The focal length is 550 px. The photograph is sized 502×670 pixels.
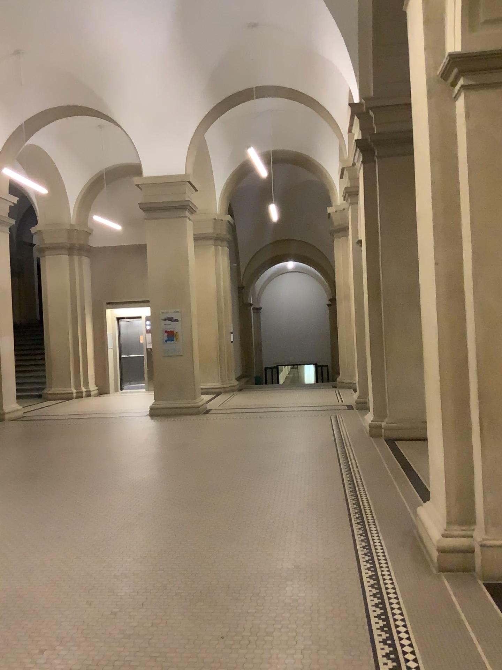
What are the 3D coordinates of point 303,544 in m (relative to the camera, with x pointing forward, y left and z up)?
(3.99, -0.38, -1.56)

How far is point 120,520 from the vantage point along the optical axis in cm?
466

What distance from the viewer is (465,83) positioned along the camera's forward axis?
3.44 meters

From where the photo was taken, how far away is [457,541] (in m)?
3.53

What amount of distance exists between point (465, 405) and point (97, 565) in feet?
8.85

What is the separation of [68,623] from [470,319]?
9.73ft

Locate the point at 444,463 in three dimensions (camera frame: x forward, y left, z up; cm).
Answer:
(363, -127, -89)

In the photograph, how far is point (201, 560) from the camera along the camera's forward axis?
381 centimetres

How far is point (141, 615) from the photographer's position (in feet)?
10.2

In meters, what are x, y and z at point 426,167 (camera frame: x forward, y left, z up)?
(3.69, -1.17, 1.06)

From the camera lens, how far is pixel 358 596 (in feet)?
10.5

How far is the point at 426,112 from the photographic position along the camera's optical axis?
12.1ft

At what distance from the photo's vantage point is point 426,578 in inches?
133

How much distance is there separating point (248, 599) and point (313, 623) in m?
0.45

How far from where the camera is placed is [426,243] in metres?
3.68
